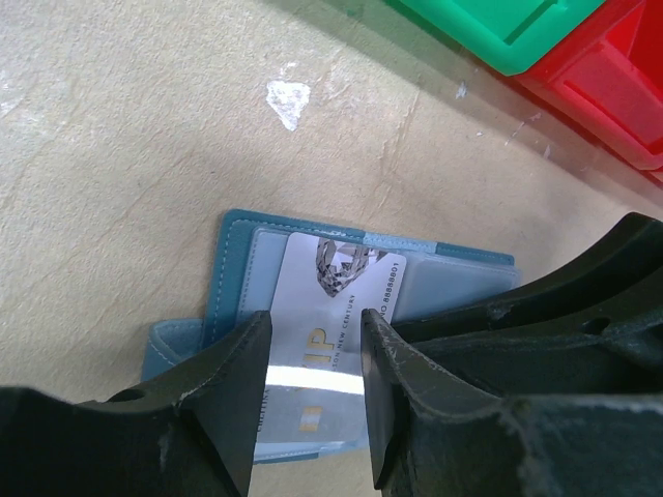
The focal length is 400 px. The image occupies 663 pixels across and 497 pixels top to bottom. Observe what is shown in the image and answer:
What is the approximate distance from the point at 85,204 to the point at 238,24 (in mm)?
77

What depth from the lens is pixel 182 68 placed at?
5.05 inches

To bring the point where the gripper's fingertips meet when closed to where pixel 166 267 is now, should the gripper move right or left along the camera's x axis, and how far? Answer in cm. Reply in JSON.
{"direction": "left", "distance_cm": 5.0}

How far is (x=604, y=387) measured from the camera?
0.128 metres

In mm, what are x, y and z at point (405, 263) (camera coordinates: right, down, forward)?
(30, 5, 174)

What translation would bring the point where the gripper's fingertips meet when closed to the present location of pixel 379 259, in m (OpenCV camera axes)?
(0.026, -0.022, 0.019)

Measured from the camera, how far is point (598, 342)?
123mm

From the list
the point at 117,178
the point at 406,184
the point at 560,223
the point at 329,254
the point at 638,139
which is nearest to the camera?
the point at 117,178

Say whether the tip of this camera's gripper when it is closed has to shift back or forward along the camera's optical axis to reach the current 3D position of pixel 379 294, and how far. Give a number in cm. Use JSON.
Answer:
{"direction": "forward", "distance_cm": 2.2}

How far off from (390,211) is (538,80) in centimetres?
7.9

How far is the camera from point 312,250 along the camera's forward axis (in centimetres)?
15.5

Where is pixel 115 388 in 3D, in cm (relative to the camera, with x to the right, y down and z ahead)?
(-7.6, 4.7, 13.8)

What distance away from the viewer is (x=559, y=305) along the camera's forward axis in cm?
15.8

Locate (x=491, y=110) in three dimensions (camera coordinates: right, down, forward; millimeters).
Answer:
(75, -69, 194)

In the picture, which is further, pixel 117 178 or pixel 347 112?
pixel 347 112

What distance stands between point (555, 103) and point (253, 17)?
0.132m

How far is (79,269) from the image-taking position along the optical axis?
0.126 metres

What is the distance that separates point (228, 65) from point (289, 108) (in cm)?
2.5

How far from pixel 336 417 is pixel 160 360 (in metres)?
0.080

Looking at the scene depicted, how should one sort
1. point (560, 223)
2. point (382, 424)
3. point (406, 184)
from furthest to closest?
point (560, 223) → point (406, 184) → point (382, 424)

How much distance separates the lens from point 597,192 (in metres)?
0.248

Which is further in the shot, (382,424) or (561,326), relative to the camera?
(561,326)

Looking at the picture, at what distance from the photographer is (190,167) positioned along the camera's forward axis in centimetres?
13.5

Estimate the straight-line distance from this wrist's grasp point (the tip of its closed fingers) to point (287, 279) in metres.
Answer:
0.019

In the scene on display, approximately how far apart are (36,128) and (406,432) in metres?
0.126

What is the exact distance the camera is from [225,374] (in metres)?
0.085

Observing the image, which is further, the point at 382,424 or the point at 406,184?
the point at 406,184
